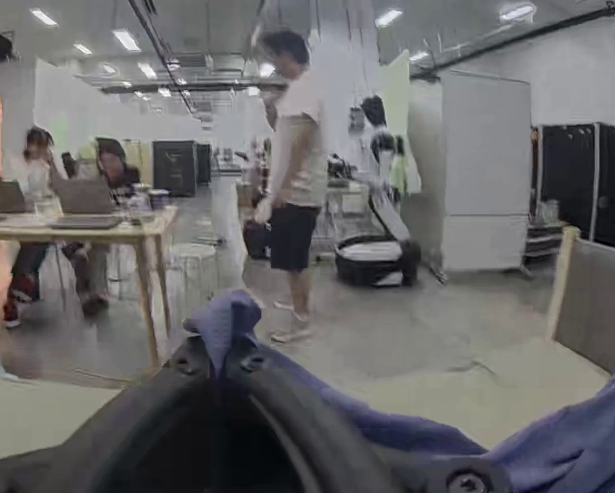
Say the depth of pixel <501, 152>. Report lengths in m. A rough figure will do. 2.90 meters from the camera.
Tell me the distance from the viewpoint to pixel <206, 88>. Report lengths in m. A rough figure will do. I'd estimate 7.08 meters.
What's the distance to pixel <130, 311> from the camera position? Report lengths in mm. Roughly 2208 millimeters from the viewpoint.
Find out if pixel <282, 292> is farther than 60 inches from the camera Yes.
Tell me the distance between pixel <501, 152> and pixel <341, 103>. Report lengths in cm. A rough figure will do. Around 321 centimeters.
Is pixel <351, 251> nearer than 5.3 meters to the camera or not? Yes.
